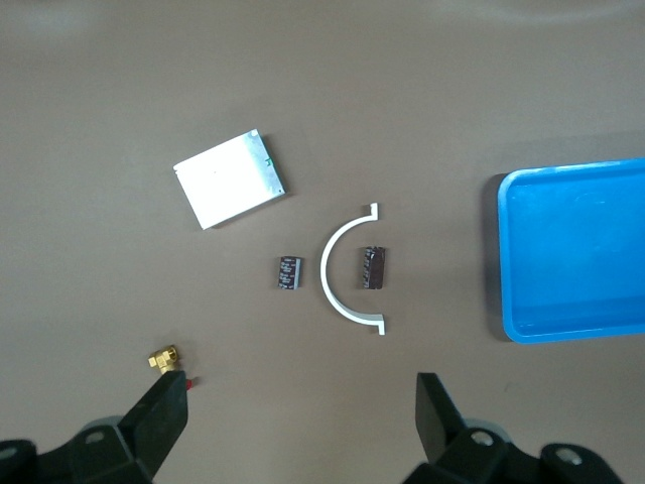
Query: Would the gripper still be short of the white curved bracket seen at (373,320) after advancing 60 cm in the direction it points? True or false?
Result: false
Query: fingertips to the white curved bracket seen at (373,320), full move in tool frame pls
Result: Go 8.2 cm right, 8.7 cm down and 42.4 cm forward.
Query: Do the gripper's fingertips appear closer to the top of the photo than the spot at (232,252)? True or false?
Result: False.
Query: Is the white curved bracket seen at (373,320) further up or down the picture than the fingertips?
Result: In the picture, the white curved bracket seen at (373,320) appears further up.
